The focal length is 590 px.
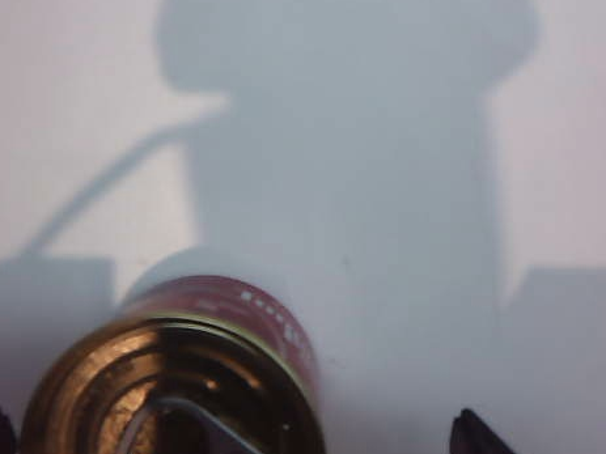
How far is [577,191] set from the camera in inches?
5.44

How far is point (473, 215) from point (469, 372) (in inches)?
1.47

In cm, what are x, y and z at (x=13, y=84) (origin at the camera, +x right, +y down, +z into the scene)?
(-6.8, -3.3, 13.7)

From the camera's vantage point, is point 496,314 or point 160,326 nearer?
point 160,326

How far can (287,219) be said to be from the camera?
0.14 meters

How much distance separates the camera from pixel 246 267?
14.2 centimetres

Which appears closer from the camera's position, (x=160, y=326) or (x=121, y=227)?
(x=160, y=326)

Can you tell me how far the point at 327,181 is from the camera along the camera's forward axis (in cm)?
13.9

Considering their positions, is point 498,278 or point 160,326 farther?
point 498,278

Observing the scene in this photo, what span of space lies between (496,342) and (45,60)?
0.409ft

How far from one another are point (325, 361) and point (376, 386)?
14 millimetres

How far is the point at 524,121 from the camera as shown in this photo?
0.14 meters

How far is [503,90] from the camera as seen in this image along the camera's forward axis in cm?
13.6

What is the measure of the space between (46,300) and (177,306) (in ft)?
0.17

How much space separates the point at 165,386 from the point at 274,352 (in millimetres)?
20

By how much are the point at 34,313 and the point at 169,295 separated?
44 mm

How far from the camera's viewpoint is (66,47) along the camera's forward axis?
0.446 ft

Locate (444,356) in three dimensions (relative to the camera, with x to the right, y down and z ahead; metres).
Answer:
(0.033, 0.031, 0.144)

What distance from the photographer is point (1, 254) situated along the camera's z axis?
14.2 centimetres

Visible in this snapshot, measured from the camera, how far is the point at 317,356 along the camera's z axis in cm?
14.4

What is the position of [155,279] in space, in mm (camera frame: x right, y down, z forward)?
(-35, 13, 143)
